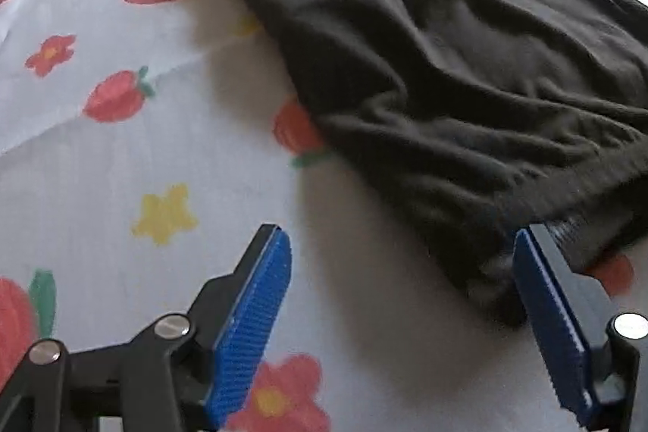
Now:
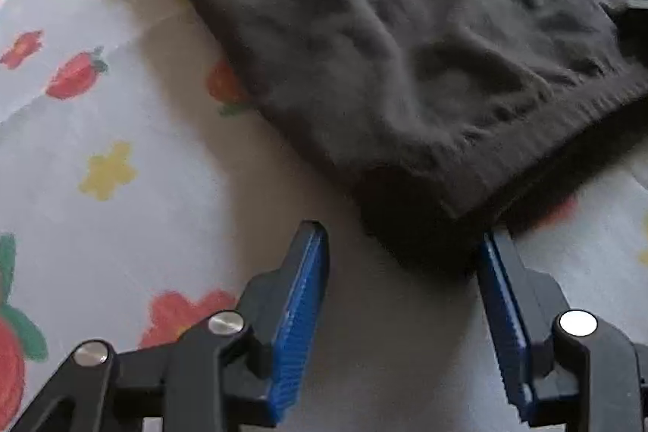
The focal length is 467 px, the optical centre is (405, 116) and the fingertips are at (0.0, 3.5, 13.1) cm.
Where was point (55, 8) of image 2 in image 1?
[89, 13]
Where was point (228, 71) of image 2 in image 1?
[295, 105]
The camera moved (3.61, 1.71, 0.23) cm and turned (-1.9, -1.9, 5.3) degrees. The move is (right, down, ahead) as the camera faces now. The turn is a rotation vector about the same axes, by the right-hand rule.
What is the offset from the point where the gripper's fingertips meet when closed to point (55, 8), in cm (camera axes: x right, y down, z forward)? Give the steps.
Match in image 1: (89, 13)
Lens distortion: too large to triangulate
Depth by eye ~ 23.3 cm
Right of the camera ~ -22.6 cm
Down from the camera ~ -7.0 cm
Offset = (right, down, depth) - fingertips = (-22.6, -7.0, 23.3) - (0.0, 3.5, 13.1) = (-22.6, -10.5, 10.2) cm
Would the fingertips close on that exact spot? no
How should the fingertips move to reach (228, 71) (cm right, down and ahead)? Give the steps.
Match in image 1: (295, 105)
Lens distortion: too large to triangulate
Depth by eye ~ 18.7 cm
Right of the camera ~ -7.5 cm
Down from the camera ~ -1.9 cm
Offset = (right, down, depth) - fingertips = (-7.5, -1.9, 18.7) - (0.0, 3.5, 13.1) = (-7.5, -5.4, 5.6) cm
Would the fingertips close on that exact spot? no
